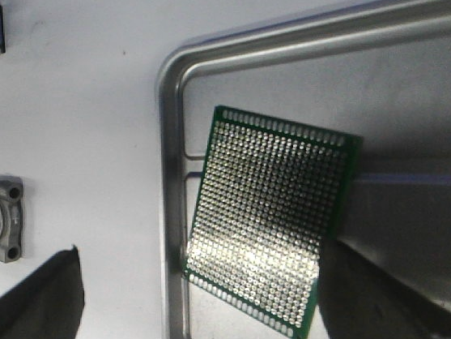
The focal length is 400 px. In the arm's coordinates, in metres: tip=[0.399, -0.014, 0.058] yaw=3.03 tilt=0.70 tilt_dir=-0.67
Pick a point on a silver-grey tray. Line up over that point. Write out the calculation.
Silver-grey tray: pixel (366, 70)
Spot straight below the gripper: (272, 246)
Gap right in the picture ≈ 0.035 m
Gap up in the picture ≈ 0.062 m
Picture right, in the arm's axes = (cos(yaw), sin(yaw)) = (cos(3.03), sin(3.03)) = (-0.994, 0.111)
Picture up, in the arm's axes = (-sin(yaw), cos(yaw)) = (-0.111, -0.994)
Move = gap right × picture right + gap up × picture up = 0.035 × (-0.994, 0.111) + 0.062 × (-0.111, -0.994) = (-0.042, -0.058) m
Goal = tip + move = (0.399, -0.014) + (-0.042, -0.058) = (0.357, -0.072) m
Length of the move = √((-0.042)² + (-0.058)²) = 0.072 m
Lined up before moving (within 0.02 m)? 0.072 ≥ 0.02, so no
